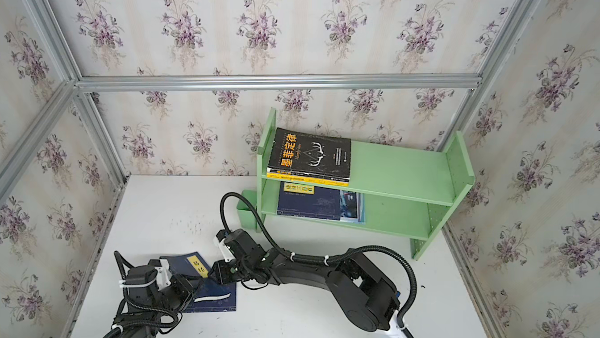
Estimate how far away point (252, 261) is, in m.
0.783
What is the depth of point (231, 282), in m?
0.867
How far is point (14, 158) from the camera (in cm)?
71.6
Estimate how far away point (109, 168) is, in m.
1.183
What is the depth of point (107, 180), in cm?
118.9
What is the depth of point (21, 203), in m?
0.774
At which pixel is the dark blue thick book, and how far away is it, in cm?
(315, 201), 97.7 cm
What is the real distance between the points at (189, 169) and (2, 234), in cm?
64.0
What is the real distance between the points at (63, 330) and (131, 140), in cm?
64.5
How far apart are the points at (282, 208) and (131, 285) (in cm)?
46.0
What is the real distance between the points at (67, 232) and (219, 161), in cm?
55.3
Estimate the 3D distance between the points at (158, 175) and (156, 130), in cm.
18.3
